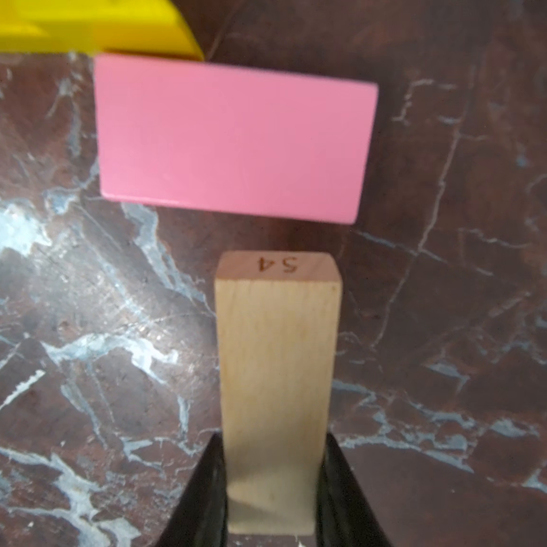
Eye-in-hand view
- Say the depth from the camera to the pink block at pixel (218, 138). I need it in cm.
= 7.1
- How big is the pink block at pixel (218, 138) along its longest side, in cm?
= 6.0
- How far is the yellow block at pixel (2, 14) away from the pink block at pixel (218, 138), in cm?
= 4.8
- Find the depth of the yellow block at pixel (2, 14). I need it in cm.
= 6.4
